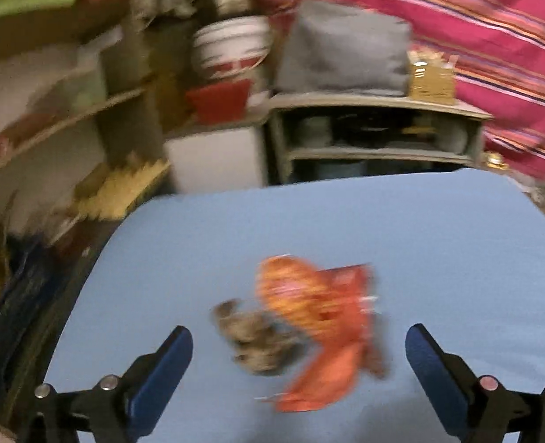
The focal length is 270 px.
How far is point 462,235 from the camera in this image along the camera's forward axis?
275 millimetres

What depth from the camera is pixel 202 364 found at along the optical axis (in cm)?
20.3

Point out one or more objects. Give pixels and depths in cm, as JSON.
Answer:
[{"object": "crumpled red-orange snack wrapper", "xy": [319, 329], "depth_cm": 16.9}, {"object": "blue table", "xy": [474, 267], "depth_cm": 23.2}, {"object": "brown crumpled scrap", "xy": [253, 342], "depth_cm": 18.3}]

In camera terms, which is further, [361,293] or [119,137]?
[119,137]

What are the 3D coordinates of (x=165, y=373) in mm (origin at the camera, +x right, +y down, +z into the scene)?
(-38, 51, 78)

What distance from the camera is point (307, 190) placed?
39.7cm

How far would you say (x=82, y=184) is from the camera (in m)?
0.683

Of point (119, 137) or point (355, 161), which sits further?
point (355, 161)

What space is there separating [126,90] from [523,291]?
3.269ft

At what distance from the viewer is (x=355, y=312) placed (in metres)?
0.159

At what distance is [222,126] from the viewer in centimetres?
80.5

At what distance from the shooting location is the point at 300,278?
170mm

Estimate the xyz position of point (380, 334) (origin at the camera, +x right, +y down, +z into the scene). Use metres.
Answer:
(0.089, 0.093, 0.199)

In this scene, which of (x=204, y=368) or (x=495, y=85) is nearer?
(x=204, y=368)

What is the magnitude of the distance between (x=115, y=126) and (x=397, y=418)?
1009mm

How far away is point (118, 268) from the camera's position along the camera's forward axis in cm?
33.0

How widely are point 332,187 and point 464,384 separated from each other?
0.356m

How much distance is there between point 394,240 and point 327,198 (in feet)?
0.387
